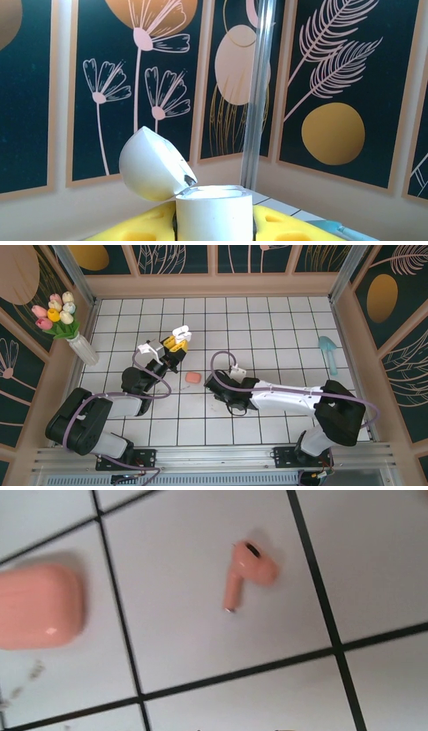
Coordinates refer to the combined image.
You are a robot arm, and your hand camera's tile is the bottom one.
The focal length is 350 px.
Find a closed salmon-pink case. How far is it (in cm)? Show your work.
Pixel: (33, 606)
Edges: (30, 565), (39, 648)
Span in the image = √((39 − 30)² + (648 − 565)²) = 83 px
Physical span ≈ 4.4 cm
Depth = focal length × physical span ÷ span in the image = 350 × 4.4 ÷ 83 = 18.6 cm
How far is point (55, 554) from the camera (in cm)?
19.7
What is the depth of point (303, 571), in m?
0.151
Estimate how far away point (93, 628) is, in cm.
18.7
